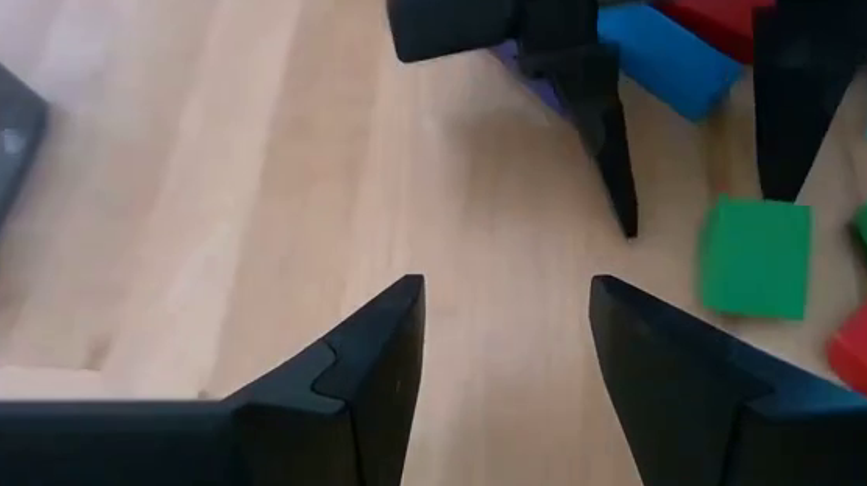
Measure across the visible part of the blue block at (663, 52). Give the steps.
Actual size ≈ 2.7 cm
Edge pixels: (642, 86), (680, 27)
Apparent size = √((680 - 642)² + (86 - 27)²) = 70 px
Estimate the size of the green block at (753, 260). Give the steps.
Actual size ≈ 3.9 cm
Edge pixels: (749, 315), (759, 201)
Apparent size = √((759 - 749)² + (315 - 201)²) = 114 px
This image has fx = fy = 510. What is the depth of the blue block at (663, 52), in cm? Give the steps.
Depth = focal length · actual size / apparent size = 510 · 2.7 / 70 = 19.7 cm
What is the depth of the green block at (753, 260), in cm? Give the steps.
Depth = focal length · actual size / apparent size = 510 · 3.9 / 114 = 17.4 cm
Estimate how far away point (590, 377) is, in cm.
17.6
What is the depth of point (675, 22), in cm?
21.3
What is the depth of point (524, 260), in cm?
19.4
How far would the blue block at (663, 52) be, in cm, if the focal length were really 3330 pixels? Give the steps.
Depth = focal length · actual size / apparent size = 3330 · 2.7 / 70 = 128.4 cm
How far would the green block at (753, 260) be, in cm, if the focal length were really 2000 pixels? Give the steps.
Depth = focal length · actual size / apparent size = 2000 · 3.9 / 114 = 68.4 cm
